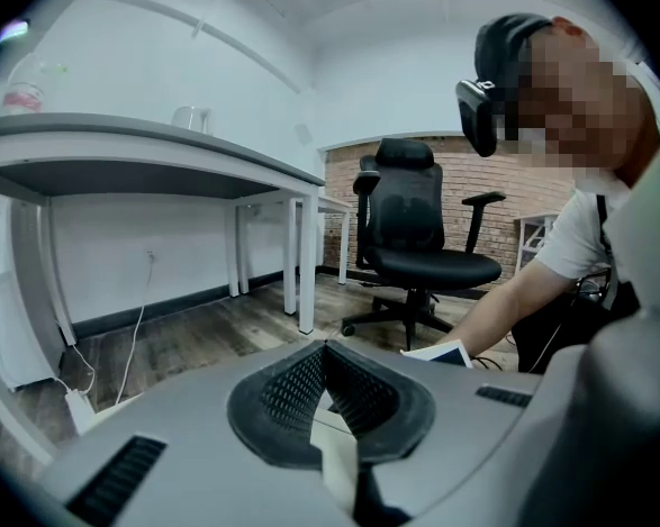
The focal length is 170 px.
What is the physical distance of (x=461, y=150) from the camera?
3.657 ft

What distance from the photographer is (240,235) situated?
1.155 meters

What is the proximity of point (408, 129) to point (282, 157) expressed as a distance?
3.917ft

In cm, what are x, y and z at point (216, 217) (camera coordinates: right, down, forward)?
(-78.6, -31.8, 102.5)

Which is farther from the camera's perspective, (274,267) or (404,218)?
(274,267)

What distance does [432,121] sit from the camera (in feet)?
3.650

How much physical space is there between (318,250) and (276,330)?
1.227m

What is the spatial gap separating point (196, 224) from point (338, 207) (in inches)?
41.29

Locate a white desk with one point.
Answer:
(130,146)

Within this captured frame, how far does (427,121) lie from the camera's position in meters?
1.131

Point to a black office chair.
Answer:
[418,218]

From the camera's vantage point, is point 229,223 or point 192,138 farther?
point 229,223

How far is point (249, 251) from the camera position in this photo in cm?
130.6

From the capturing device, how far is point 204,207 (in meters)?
0.929

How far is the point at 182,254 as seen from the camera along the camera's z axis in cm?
85.8

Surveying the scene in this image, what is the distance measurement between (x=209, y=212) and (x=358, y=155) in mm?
1497

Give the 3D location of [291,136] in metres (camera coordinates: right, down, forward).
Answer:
(-0.378, -1.287, 1.458)

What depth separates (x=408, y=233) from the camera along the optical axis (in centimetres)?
90.0

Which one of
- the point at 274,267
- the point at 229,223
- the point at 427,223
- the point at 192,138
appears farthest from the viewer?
the point at 274,267
